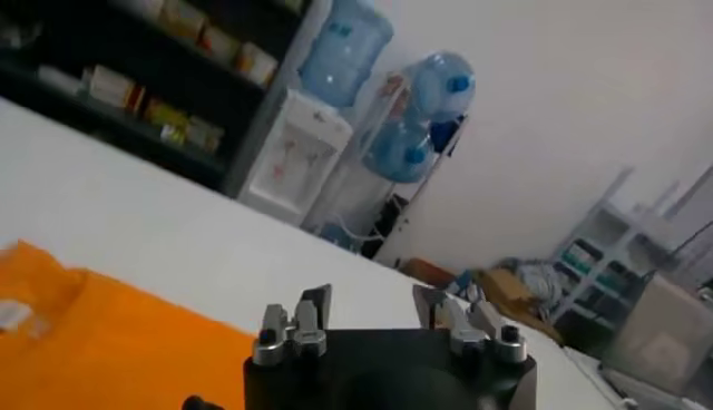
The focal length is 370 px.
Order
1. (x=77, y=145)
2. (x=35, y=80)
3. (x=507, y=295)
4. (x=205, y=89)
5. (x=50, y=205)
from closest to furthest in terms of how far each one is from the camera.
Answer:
(x=50, y=205)
(x=77, y=145)
(x=35, y=80)
(x=205, y=89)
(x=507, y=295)

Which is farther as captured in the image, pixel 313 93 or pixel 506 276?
pixel 506 276

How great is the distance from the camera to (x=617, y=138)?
216.3cm

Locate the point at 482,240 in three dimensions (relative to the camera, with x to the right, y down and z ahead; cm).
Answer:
(78.0, 20.1, 231.9)

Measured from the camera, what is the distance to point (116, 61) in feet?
4.94

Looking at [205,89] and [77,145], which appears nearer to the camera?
[77,145]

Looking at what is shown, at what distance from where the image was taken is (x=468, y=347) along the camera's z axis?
0.16 metres

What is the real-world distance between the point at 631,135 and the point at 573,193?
18.12 inches

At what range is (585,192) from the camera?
7.535 ft

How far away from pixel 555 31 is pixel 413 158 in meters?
1.09

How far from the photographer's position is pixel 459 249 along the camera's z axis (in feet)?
7.60

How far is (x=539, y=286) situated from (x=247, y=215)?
2263 millimetres

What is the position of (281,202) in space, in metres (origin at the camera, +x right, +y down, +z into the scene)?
(-0.335, -0.026, 1.562)

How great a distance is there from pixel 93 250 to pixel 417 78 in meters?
1.38

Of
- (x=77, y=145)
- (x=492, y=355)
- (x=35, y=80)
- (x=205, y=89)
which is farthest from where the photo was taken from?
(x=205, y=89)

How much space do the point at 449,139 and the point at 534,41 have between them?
0.75 metres

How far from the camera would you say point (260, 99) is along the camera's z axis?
1633mm

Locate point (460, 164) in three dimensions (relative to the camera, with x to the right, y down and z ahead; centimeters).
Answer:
(56.7, -24.7, 205.9)

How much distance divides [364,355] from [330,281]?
347 millimetres

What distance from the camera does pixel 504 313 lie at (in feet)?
6.76

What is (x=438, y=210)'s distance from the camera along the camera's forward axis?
216.4cm

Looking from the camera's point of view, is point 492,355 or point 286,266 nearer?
point 492,355

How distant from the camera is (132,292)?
29.3 cm
